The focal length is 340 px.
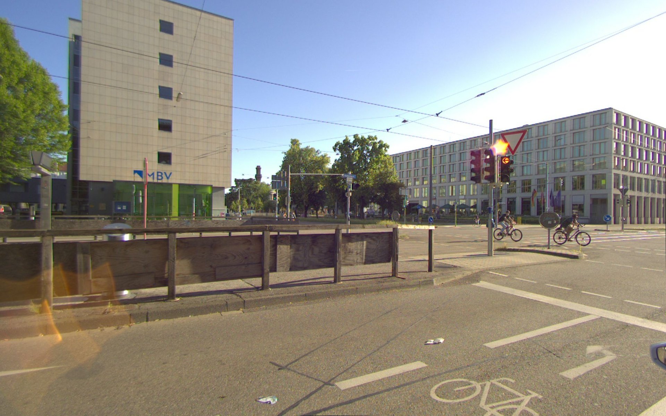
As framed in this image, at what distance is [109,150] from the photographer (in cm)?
3333

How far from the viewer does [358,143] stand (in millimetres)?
68621

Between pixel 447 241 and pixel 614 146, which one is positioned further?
pixel 614 146

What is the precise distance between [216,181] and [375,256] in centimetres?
3463

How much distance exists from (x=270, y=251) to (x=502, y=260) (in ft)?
23.5

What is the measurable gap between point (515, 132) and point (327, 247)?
7.92 metres

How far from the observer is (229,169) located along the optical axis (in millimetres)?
39091

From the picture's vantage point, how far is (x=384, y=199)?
200 feet

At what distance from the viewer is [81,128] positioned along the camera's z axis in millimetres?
32231

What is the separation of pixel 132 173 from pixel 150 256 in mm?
34573

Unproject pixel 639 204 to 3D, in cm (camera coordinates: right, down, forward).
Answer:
(6890, -130, 7753)

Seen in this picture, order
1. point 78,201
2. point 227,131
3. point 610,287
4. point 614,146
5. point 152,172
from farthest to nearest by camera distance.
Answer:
point 614,146
point 78,201
point 227,131
point 152,172
point 610,287

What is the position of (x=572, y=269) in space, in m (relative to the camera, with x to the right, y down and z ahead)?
(6.16, 1.48, 8.86)

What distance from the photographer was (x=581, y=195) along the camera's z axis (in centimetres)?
7373

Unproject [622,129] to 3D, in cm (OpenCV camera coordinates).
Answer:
(6171, -1685, 7354)

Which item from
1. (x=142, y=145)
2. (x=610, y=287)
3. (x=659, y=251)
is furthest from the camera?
(x=142, y=145)

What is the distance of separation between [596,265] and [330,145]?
59673mm

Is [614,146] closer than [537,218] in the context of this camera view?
No

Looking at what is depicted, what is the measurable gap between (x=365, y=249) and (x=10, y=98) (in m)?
27.2

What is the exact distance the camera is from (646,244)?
1591cm

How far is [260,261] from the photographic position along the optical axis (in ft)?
18.7

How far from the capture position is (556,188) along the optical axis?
237 feet
